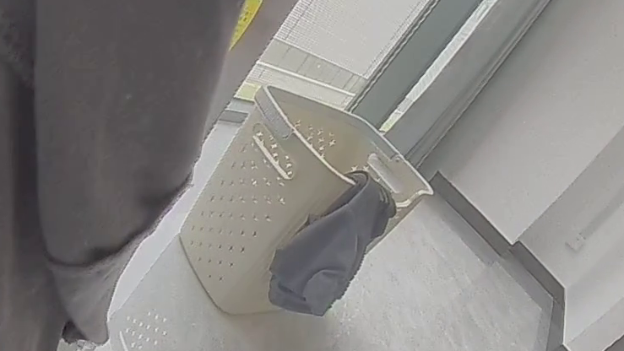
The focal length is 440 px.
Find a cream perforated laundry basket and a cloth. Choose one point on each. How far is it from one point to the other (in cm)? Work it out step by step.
Cream perforated laundry basket: at (291, 160), depth ≈ 64.9 cm
Cloth: at (313, 268), depth ≈ 60.0 cm
Gap in the image plane ≈ 15.4 cm
Depth gap = 64.9 − 60.0 = 4.9 cm
Total distance = √(gap in the image plane² + depth gap²) = √(15.4² + 4.9²) = 16.2 cm
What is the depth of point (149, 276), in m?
0.725
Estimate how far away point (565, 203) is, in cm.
225.1
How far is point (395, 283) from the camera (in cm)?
125.2
